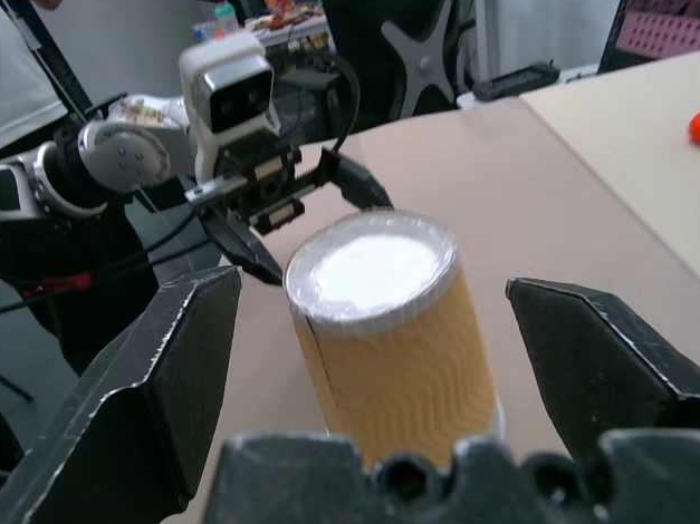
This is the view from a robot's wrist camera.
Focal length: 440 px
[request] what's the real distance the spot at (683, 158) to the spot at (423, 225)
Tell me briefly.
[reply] Close to 42.3 cm.
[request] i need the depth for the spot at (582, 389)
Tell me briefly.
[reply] Approximately 7.5 cm.
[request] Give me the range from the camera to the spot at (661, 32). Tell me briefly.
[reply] Roughly 83.2 cm.
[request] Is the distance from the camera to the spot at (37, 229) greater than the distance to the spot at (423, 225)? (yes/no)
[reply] yes
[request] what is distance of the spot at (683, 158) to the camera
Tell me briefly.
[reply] Looks like 41.9 cm.
